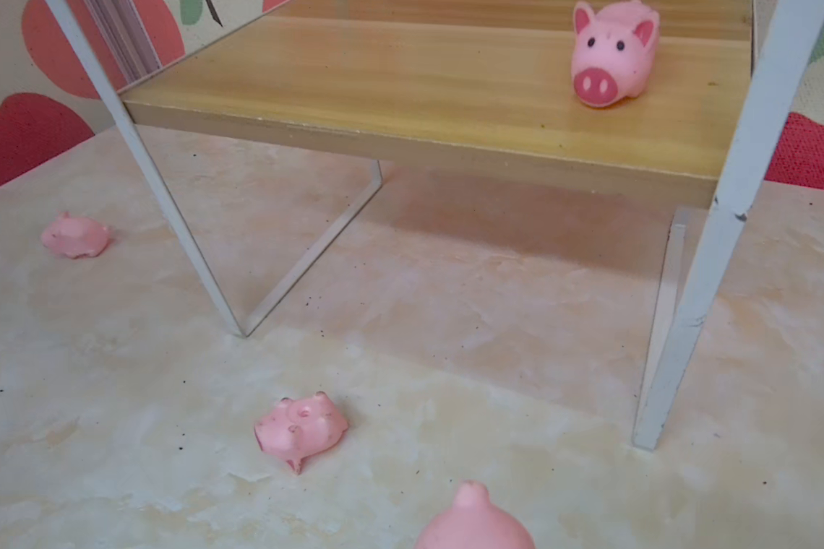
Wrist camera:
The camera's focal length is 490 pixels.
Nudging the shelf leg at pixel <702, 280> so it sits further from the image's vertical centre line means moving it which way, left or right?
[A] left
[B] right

[B]

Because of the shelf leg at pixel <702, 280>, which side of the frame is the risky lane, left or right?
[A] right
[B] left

[A]

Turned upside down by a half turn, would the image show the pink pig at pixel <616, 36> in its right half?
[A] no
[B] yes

[A]

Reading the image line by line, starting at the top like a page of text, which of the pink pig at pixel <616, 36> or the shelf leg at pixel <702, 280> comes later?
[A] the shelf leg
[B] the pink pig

[A]

